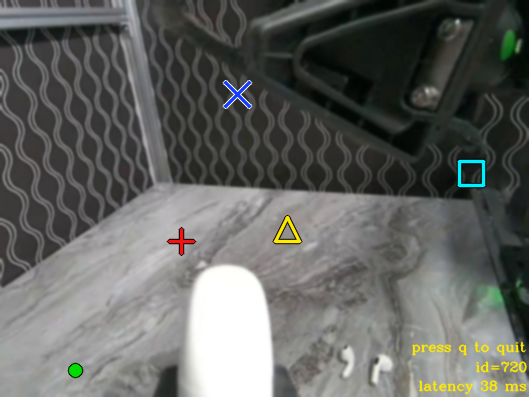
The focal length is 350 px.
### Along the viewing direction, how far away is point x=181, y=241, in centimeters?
Point x=181, y=241 sits about 62.8 centimetres away.

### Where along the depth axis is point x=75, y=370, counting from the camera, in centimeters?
38.8 centimetres or so.

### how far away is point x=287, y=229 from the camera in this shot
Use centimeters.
It's about 62.5 centimetres away.

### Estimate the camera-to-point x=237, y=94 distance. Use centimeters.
About 78.7 centimetres.

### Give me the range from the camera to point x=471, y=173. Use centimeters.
I'd estimate 68.3 centimetres.

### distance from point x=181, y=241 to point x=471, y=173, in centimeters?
Estimated: 54.9 centimetres.

